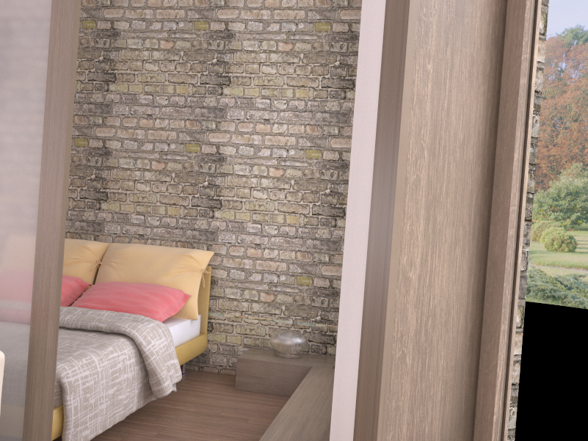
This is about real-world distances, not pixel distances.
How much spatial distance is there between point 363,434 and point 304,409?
1619 millimetres

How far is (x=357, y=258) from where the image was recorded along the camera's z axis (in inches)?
84.7

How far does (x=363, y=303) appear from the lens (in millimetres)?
2112

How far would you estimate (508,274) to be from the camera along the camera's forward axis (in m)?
2.06

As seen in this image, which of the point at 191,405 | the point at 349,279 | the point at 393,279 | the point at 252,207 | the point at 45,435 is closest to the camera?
the point at 393,279

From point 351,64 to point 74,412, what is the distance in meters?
3.30

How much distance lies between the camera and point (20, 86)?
97.6 inches

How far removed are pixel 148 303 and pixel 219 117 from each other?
1.62 m

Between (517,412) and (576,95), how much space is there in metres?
0.96

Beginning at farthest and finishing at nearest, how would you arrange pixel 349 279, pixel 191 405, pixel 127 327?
pixel 191 405 → pixel 127 327 → pixel 349 279

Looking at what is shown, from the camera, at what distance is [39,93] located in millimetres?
2464

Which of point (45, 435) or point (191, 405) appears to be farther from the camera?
point (191, 405)

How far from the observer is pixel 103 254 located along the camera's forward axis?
17.4ft

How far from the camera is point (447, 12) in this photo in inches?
80.0

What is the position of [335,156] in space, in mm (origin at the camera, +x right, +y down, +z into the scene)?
(320, -499, 5107)

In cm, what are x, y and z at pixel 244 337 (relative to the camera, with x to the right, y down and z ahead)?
(-40, 95, 522)

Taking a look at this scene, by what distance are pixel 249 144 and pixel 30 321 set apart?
3.03 m

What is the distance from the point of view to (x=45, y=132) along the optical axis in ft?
8.02

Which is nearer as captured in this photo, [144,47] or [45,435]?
[45,435]

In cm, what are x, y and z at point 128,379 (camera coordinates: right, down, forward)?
(-94, 90, 366)

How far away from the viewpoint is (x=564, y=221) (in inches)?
75.1

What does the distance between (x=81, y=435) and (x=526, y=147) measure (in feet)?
7.98
